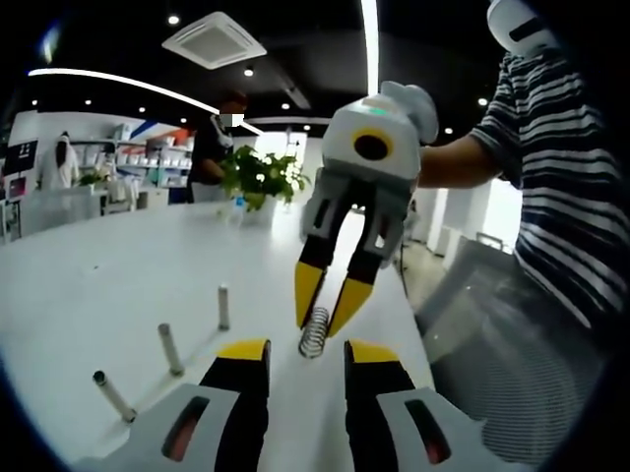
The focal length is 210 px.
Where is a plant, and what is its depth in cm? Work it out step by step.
Location: (254, 176)
Opposite edges: (240, 192), (291, 155)
Apparent size = √((291 − 240)² + (192 − 155)²) = 63 px
Physical size ≈ 24.8 cm
Depth = focal length × physical size ÷ apparent size = 210 × 24.8 ÷ 63 = 82.7 cm
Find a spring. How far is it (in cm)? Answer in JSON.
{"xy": [316, 329], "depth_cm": 13.6}
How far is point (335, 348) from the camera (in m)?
0.228
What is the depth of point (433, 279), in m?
2.714
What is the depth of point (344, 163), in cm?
14.9
